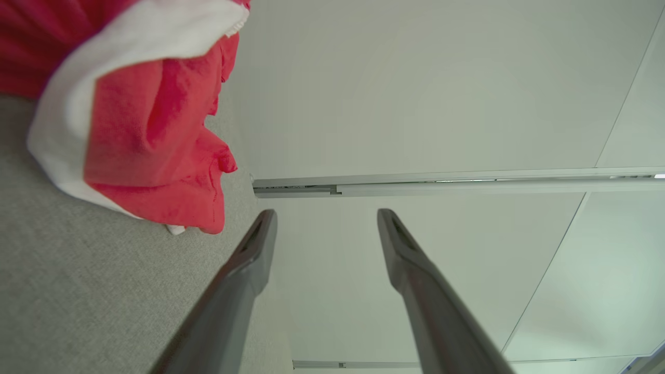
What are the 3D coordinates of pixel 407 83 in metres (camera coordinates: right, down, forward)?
(0.167, -0.209, 0.559)

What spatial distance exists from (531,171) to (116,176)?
76.1 cm

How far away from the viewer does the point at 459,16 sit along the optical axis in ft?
1.600

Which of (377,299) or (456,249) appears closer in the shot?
(456,249)

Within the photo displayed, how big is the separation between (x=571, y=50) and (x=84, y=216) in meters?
0.760

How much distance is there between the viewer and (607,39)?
473 mm

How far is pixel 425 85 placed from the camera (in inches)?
21.87

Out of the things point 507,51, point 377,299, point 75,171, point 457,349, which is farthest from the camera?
point 377,299

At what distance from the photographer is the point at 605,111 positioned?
1.738ft

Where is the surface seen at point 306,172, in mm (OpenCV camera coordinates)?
(-65, -19, 700)

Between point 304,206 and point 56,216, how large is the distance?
0.672 metres

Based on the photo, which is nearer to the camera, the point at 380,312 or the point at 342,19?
the point at 342,19

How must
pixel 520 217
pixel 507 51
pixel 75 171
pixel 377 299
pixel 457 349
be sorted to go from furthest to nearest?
pixel 377 299
pixel 520 217
pixel 507 51
pixel 75 171
pixel 457 349

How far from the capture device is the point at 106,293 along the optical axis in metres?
0.133

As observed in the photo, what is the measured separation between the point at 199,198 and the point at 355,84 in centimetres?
47.1

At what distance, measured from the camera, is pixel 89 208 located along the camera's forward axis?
4.98 inches

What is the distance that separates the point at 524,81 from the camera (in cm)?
52.4

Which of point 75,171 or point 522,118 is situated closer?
point 75,171

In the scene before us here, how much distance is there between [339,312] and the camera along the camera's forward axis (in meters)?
1.009

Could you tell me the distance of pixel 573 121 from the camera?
1.796ft

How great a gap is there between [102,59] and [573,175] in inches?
32.88

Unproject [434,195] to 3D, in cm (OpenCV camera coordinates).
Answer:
(27.4, 4.2, 67.9)

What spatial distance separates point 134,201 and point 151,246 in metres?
0.044
